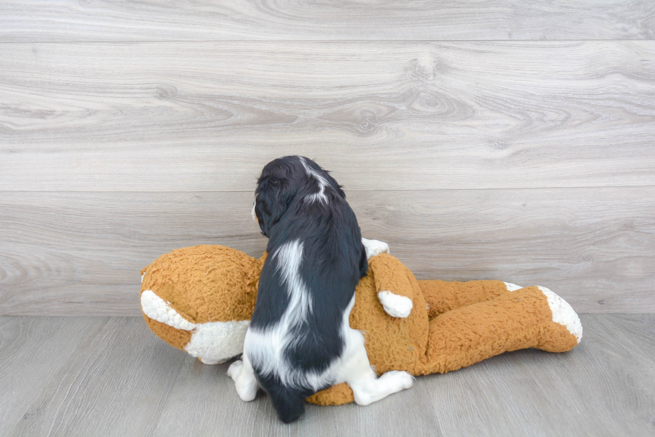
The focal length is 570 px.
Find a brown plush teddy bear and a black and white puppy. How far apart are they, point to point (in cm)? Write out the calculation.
Brown plush teddy bear: pixel (381, 313), depth ≈ 70.5 cm
Black and white puppy: pixel (308, 294), depth ≈ 62.8 cm
Difference across the image ≈ 9.5 cm
Depth difference = 70.5 - 62.8 = 7.7 cm
Straight-line distance = √(difference across the image² + depth difference²) = √(9.5² + 7.7²) = 12.2 cm
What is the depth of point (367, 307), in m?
0.702
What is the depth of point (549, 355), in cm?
76.7
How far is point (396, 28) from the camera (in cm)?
80.2
